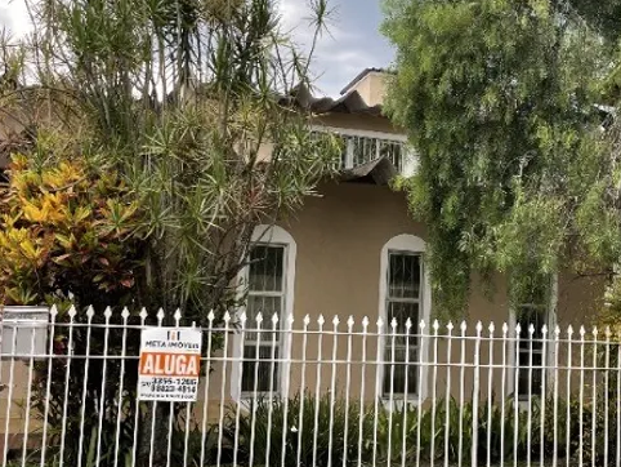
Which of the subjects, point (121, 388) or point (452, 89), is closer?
point (121, 388)

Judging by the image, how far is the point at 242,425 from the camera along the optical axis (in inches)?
231

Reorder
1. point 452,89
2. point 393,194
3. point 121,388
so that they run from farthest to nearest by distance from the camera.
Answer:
point 393,194 > point 452,89 > point 121,388

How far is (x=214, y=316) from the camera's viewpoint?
19.5ft

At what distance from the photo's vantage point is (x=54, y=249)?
596 centimetres

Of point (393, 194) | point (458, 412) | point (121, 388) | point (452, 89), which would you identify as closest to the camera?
point (121, 388)

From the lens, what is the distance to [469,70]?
742 cm

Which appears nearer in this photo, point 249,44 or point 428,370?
point 249,44

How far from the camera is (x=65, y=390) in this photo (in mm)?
5768

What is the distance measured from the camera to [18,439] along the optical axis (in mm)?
7591

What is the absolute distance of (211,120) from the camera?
6314 millimetres

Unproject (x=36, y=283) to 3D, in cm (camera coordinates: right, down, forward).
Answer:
(-201, 37, 605)

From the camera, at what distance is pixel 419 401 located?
579 centimetres

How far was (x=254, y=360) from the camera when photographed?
210 inches

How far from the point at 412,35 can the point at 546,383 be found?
144 inches

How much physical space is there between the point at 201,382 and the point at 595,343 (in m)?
3.34

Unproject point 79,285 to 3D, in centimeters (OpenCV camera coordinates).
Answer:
(-174, 40, 619)

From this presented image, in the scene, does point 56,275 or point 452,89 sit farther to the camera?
point 452,89

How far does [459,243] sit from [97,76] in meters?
3.77

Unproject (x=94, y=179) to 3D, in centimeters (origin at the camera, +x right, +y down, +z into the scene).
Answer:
(-162, -40, 619)

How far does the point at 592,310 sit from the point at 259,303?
3.78 metres

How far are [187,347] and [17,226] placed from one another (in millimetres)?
2233

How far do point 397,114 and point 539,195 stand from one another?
1931 mm
